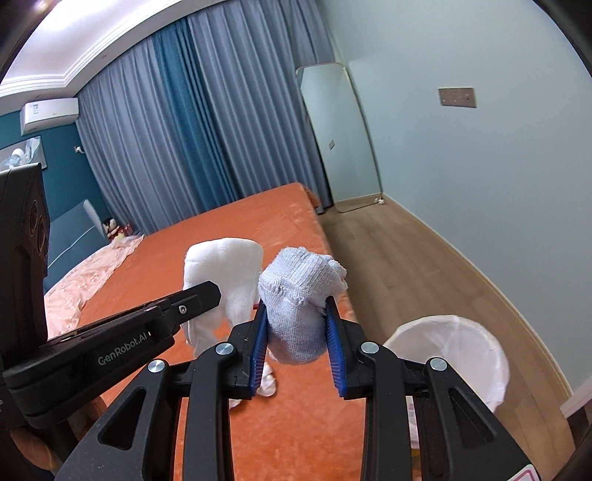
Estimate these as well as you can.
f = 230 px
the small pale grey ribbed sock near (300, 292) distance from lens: 4 inches
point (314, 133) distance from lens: 74 inches
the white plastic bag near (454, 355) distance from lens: 14 inches
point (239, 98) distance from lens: 64 inches
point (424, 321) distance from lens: 15 inches
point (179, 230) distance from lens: 59 inches
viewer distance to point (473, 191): 33 inches
